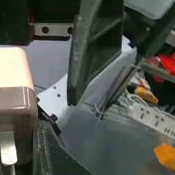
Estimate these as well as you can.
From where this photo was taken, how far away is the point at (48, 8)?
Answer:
around 8.7 in
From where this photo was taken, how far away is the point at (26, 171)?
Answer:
around 23.2 in
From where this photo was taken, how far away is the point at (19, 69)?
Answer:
around 5.5 in
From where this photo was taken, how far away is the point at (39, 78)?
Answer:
around 34.2 in
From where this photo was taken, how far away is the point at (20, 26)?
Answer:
around 8.7 in
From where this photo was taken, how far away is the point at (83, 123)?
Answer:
around 32.7 in
